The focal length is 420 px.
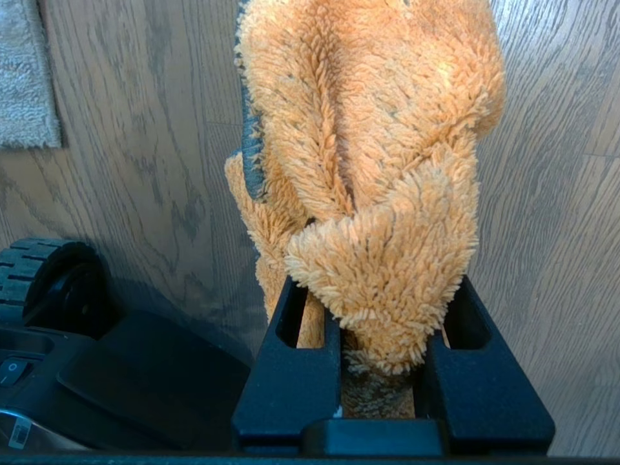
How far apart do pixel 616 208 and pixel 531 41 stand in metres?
0.176

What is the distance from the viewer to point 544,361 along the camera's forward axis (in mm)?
451

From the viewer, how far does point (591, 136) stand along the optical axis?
343mm

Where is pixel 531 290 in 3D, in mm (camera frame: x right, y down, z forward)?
(229, 60, 414)

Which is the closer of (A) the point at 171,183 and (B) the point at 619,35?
(B) the point at 619,35

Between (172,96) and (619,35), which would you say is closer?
(619,35)

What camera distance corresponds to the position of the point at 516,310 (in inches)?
16.77

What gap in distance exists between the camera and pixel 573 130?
0.342 metres

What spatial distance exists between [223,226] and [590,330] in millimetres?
408

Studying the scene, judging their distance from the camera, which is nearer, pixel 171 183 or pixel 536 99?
pixel 536 99

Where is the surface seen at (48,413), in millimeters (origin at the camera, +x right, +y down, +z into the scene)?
(-181, 125, 297)

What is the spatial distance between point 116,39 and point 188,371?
332 millimetres

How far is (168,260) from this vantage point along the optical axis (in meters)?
0.468

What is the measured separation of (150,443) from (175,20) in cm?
35.1

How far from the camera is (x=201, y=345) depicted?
19.81 inches

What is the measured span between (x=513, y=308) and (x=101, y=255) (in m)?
0.460

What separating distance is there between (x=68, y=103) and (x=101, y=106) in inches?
1.27

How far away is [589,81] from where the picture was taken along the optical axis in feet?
1.065

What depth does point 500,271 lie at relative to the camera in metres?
0.409

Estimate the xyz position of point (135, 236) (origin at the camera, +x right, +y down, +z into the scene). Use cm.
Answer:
(-18.8, 0.4, 46.2)

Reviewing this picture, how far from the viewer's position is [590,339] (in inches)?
17.00
